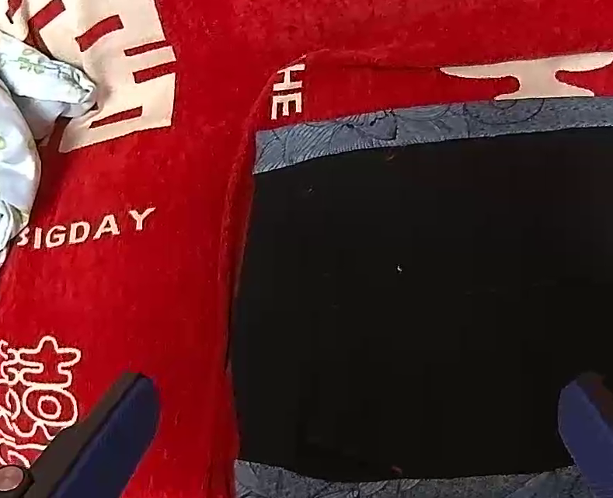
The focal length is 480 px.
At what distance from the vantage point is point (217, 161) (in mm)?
497

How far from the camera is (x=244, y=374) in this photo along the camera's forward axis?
391mm

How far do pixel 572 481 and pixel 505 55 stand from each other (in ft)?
1.300

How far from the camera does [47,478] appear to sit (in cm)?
7.5

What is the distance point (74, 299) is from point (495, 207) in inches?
16.58

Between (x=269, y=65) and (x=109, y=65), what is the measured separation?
19.4cm

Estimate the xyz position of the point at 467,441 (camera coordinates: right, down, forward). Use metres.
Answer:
(0.115, 0.142, 0.317)

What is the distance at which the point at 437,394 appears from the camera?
0.334m

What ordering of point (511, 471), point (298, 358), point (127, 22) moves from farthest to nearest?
point (127, 22), point (298, 358), point (511, 471)

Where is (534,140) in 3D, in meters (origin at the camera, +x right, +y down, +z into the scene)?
(0.201, -0.096, 0.383)

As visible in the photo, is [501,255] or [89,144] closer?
[501,255]

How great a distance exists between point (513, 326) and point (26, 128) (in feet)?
1.629

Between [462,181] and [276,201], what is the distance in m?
0.166

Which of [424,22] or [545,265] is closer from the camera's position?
[545,265]

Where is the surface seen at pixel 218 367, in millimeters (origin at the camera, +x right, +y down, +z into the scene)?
(-80, 105, 418)

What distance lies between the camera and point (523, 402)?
0.315m

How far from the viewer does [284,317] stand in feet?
1.288

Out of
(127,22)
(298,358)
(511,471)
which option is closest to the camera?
(511,471)

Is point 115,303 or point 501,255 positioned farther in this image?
point 115,303

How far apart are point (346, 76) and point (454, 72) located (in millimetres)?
111

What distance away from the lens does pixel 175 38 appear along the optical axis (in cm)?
49.0

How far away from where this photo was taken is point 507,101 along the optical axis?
0.407 m

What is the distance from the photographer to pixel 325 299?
0.384 metres
